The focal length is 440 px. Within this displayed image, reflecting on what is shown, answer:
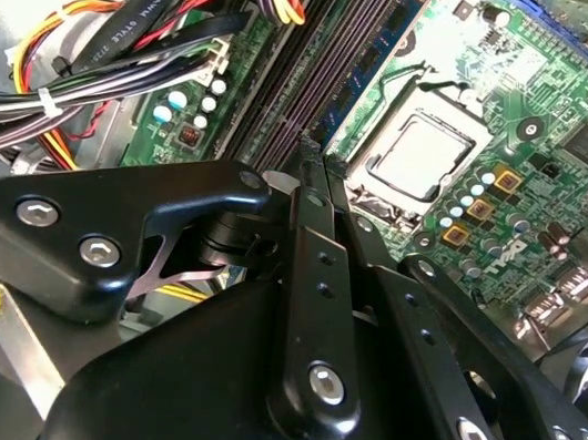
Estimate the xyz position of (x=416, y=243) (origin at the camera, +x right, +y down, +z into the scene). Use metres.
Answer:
(0.065, 0.012, 0.236)

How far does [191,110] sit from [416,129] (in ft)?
0.325

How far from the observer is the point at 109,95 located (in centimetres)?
12.7

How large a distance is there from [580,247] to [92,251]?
245mm

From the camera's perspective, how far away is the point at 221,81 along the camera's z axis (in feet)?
0.571

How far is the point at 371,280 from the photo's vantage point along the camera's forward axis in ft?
0.334

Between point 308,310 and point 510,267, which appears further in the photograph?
point 510,267

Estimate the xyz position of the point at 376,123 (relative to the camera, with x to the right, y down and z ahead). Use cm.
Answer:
(3.6, -4.3, 19.4)

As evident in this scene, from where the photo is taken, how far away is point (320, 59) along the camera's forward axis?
0.177 meters

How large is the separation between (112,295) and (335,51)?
0.462 feet

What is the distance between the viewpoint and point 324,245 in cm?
9.9

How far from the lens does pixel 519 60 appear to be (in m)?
0.182

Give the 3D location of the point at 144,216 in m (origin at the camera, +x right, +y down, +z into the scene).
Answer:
(-0.029, -0.001, 0.084)

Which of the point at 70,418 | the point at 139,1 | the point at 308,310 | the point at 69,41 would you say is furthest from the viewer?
the point at 69,41

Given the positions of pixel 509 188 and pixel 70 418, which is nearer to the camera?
pixel 70 418

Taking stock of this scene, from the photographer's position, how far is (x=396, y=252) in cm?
24.0

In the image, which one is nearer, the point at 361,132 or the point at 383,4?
the point at 383,4

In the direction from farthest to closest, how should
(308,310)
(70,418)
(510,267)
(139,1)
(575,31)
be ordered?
(510,267) > (575,31) > (139,1) > (308,310) > (70,418)

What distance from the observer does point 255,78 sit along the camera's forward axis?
17.4 cm

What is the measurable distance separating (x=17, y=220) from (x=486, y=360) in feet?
0.321

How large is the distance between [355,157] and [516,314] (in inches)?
5.84

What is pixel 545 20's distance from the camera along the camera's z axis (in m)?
0.164

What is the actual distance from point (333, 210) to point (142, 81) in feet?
0.228
